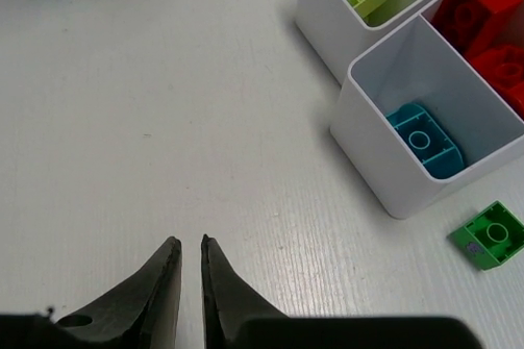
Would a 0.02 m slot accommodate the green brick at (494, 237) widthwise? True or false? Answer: false
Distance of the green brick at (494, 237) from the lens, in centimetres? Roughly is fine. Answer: Maybe 27 cm.
